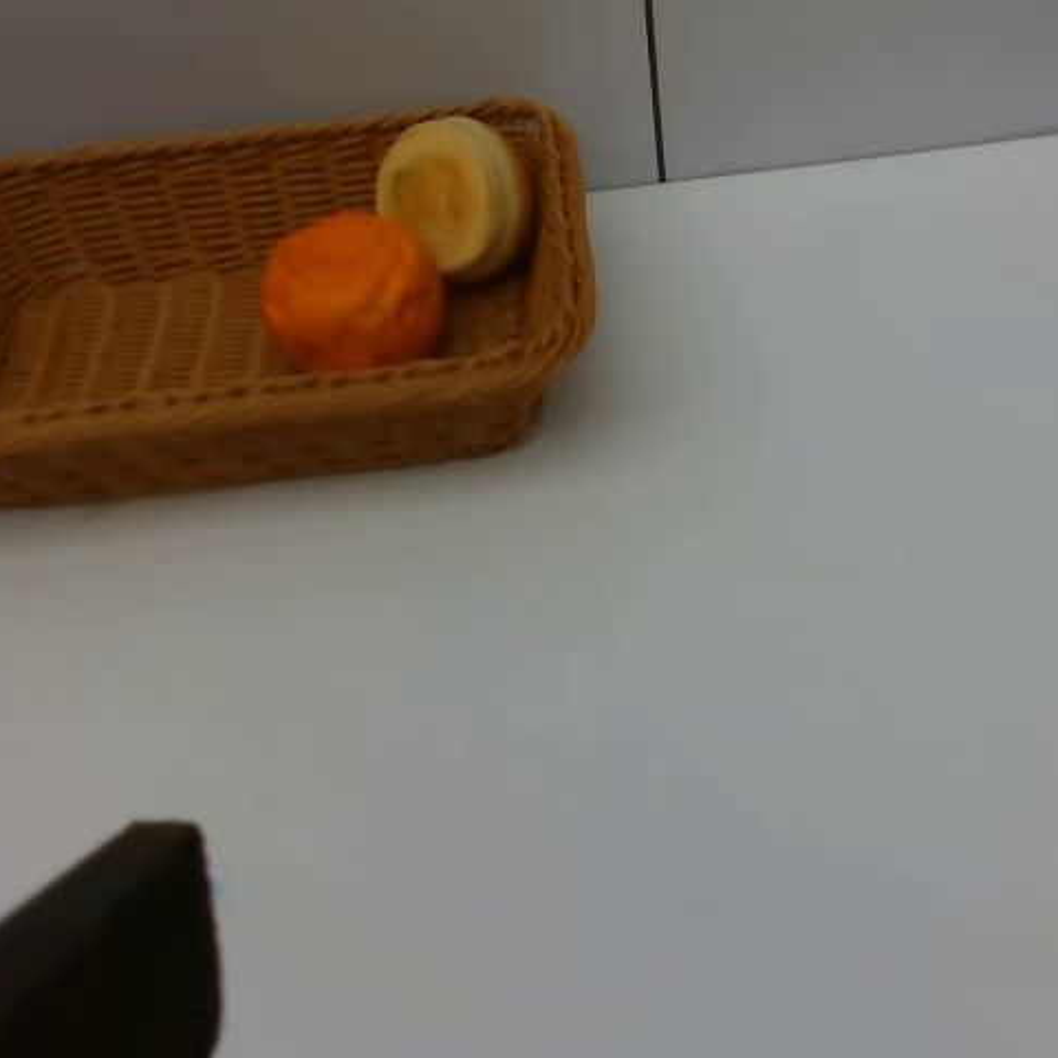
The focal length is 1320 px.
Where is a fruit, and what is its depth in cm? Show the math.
Position in the image: (351, 287)
Edges: (261, 290), (444, 290)
Size in pixels = 444 − 261 = 183 px
Real size ≈ 7.3 cm
Depth = focal length × real size / size in pixels = 1320 × 7.3 / 183 = 52.7 cm
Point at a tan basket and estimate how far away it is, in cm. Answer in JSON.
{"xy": [111, 364], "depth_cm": 59.1}
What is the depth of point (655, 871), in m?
0.41
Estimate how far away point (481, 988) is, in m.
0.39
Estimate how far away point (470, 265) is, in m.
0.58
